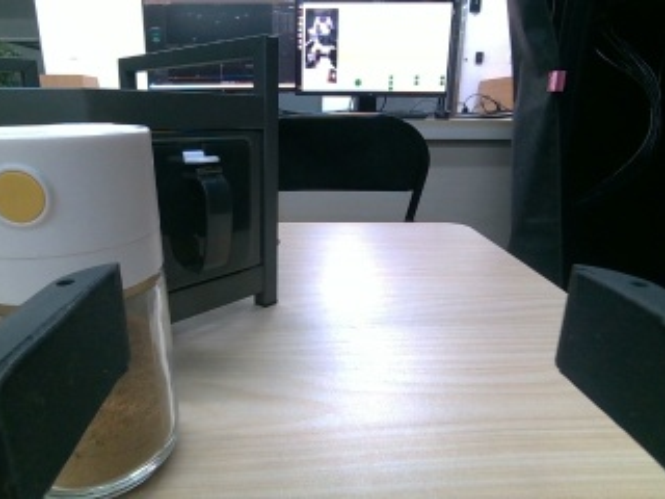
**Question:** Estimate the camera's range to pixel (275,369).
**Answer:** roughly 20.0 cm

**Question:** the camera and pixel (183,468) more than 32 cm apart?
**Answer:** no

**Question:** How far apart, point to point, are pixel (183,468) and pixel (302,132)?
**Answer:** roughly 87.2 cm

**Question:** From the camera, how far is pixel (545,200)?
**Answer:** roughly 127.7 cm

**Question:** I'd like the distance from the camera to pixel (456,310).
**Answer:** roughly 27.1 cm

